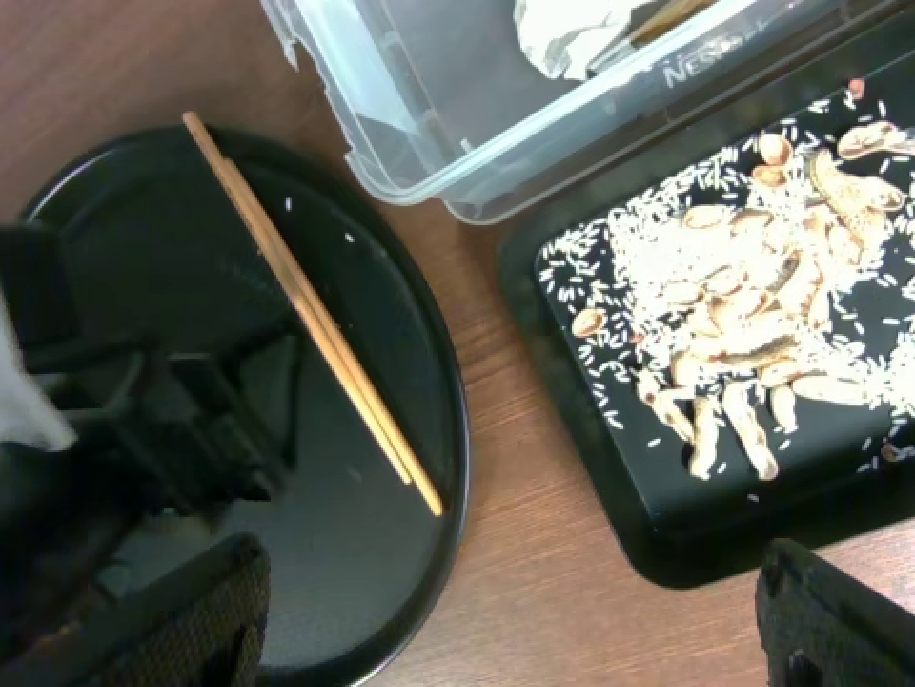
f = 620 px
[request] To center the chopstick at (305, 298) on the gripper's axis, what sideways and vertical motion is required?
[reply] To line the gripper up with the chopstick at (305, 298) in its own frame, it should move 11.7cm to the left and 5.2cm down.
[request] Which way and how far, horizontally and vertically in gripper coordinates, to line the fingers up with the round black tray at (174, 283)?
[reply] The gripper should go 21.4cm to the left and 5.7cm down.
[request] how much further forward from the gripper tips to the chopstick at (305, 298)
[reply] Estimated 25.7cm.
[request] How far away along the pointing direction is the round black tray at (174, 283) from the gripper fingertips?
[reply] Still 29.6cm.
